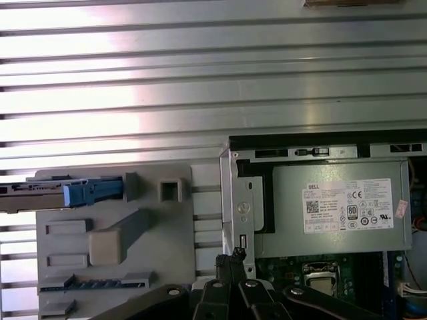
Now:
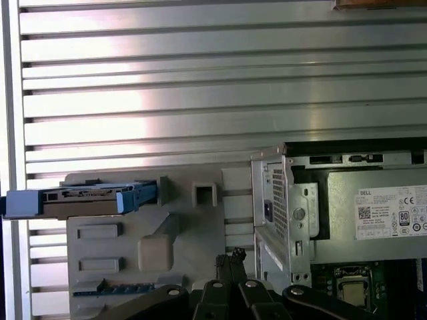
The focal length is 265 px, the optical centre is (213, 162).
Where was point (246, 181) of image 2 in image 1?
[216, 177]
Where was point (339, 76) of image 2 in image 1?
[309, 72]
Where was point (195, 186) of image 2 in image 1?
[160, 182]
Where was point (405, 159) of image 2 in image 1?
[351, 153]
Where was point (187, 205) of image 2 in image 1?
[154, 201]
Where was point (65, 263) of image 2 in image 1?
[35, 259]
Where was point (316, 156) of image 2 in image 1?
[261, 150]
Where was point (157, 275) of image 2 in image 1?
[126, 270]
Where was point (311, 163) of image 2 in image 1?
[256, 156]
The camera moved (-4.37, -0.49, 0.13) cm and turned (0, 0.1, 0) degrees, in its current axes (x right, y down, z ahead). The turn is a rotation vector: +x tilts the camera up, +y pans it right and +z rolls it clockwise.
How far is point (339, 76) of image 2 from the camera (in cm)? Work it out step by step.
In image 1: (309, 72)
Lens distortion: small
Without the rotation = (309, 72) rotated by (0, -0.1, 0) degrees = (308, 72)
Disparity in x = 308 - 339 = -31 px
Pixels from centre = 308 - 213 = 95 px
Depth = (focal length · move right - pixels from centre · move ahead) / disparity = (265 · (-4.37) - 95 · 0.13) / (-31) = (-1158.05 - 12.35) / (-31) = -1170.4 / (-31) = 37.8 cm
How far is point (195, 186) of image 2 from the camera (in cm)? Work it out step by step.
In image 1: (160, 182)
Lens distortion: small
Without the rotation = (160, 182) rotated by (0, -0.1, 0) degrees = (160, 182)
Disparity in x = 160 - 195 = -35 px
Pixels from centre = 160 - 213 = -53 px
Depth = (focal length · move right - pixels from centre · move ahead) / disparity = (265 · (-4.37) - (-53) · 0.13) / (-35) = (-1158.05 - (-6.89)) / (-35) = -1151.16 / (-35) = 32.9 cm
